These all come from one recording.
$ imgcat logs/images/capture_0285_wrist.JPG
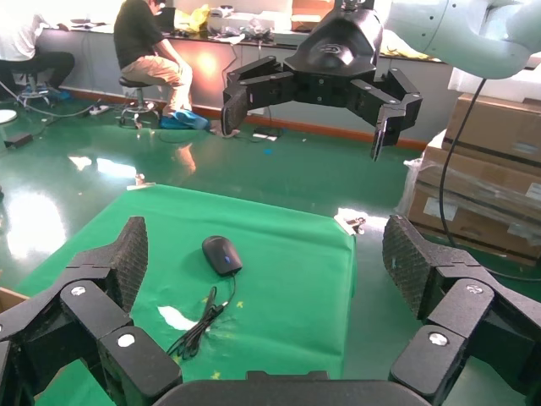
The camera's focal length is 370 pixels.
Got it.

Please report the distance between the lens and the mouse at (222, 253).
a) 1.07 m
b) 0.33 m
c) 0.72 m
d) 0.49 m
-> c)
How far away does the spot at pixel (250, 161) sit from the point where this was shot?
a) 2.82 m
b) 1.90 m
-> a)
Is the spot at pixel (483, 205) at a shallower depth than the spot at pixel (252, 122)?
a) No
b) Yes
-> b)
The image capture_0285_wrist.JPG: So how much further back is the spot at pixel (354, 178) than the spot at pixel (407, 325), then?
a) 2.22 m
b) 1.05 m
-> b)
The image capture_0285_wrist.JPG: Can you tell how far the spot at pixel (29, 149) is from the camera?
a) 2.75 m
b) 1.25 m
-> a)
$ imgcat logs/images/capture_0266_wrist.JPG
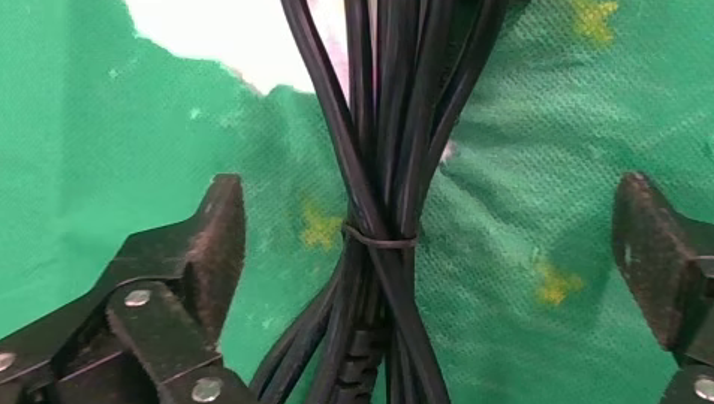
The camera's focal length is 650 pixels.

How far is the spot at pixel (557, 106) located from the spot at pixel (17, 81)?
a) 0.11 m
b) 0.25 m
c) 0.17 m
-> c)
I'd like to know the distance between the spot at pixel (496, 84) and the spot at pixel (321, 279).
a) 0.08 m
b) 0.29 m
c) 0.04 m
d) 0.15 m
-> a)
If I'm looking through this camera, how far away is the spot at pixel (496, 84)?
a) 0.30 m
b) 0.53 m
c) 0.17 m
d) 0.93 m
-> c)
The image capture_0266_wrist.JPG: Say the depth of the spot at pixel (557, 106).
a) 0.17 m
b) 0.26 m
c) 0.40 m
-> a)
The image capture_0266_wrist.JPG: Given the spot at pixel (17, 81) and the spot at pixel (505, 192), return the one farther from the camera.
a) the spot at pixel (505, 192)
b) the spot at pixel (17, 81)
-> b)
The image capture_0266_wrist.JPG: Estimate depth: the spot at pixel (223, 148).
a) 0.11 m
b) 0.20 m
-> b)
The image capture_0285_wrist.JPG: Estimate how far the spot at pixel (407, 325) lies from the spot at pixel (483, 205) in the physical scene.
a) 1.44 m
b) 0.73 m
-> b)
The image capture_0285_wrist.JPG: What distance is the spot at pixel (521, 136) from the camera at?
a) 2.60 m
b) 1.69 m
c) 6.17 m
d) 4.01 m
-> b)
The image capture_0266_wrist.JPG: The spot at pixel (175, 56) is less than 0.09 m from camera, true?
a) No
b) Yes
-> a)
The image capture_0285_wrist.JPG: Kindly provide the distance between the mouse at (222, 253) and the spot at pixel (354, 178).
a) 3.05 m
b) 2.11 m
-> b)
